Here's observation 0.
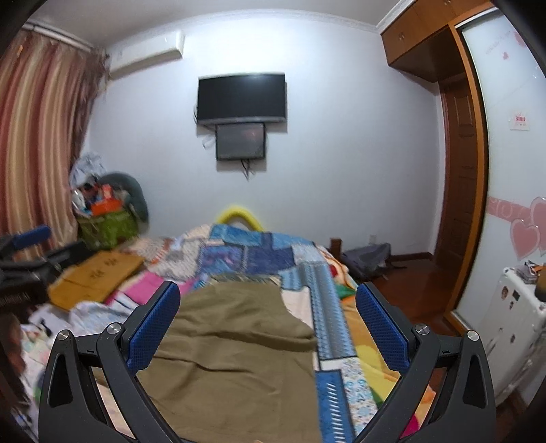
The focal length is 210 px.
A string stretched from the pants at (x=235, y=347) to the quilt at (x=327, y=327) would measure 24 cm.
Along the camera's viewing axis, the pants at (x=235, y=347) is 35 cm out.
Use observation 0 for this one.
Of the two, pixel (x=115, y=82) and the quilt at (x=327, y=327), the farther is pixel (x=115, y=82).
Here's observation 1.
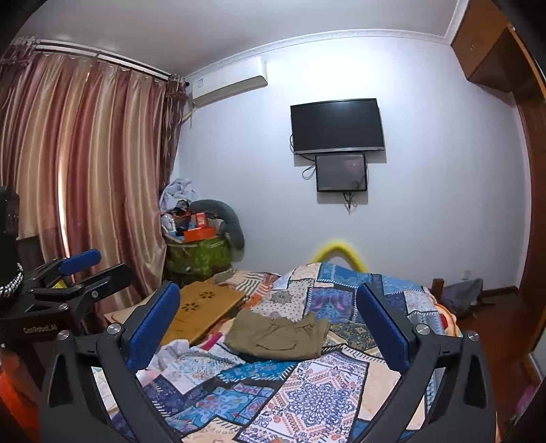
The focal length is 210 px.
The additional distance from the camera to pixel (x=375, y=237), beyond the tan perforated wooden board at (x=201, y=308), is 68 cm.
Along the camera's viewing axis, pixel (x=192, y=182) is 219 cm out.
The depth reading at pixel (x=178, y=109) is 205 cm.
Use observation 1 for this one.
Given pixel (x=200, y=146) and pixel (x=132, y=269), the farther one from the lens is pixel (x=200, y=146).
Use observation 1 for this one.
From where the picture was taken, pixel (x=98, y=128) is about 121 cm away.
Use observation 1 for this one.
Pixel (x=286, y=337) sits 56 cm from the camera.
